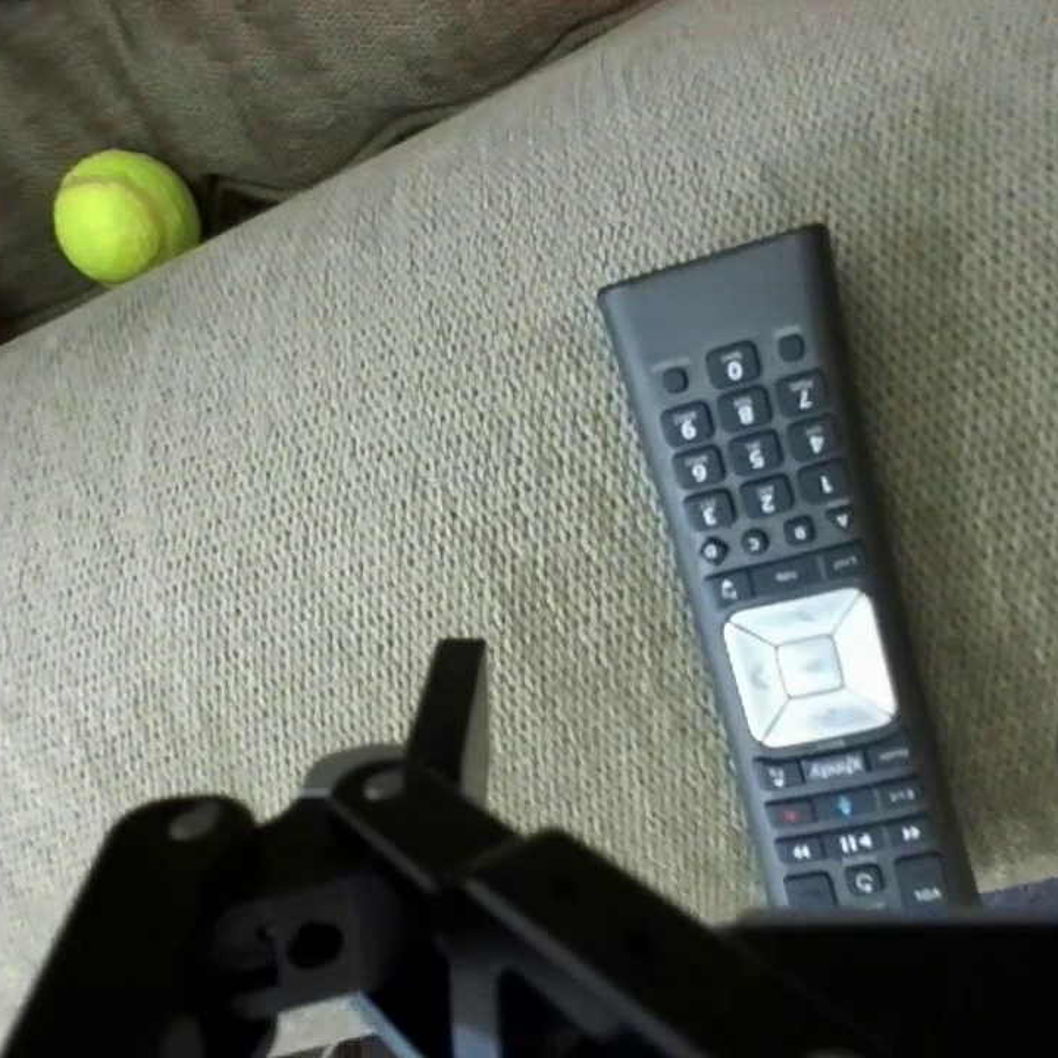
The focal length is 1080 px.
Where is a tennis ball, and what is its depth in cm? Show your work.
Position in the image: (125, 216)
Endpoints: (58, 243), (183, 181)
Apparent size = sqrt((183 - 58)^2 + (243 - 181)^2) = 140 px
True size: about 6.2 cm
Distance = focal length * true size / apparent size = 1080 * 6.2 / 140 = 47.8 cm
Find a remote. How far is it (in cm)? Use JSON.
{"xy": [770, 457], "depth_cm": 22.7}
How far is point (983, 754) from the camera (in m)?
0.266
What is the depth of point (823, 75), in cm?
26.9
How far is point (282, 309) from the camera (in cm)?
30.8
